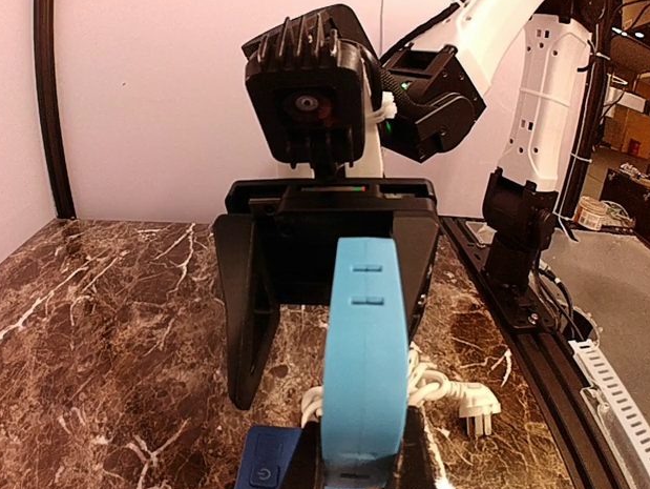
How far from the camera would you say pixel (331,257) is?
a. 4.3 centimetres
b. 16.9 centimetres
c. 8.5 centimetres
b.
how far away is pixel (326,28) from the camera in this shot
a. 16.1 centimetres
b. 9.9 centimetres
b.
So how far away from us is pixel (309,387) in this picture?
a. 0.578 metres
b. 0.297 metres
b.
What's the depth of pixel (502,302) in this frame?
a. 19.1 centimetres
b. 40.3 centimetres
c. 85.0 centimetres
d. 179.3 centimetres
b.
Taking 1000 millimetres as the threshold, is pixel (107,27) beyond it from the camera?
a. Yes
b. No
b.
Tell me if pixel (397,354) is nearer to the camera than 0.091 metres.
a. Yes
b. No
a.
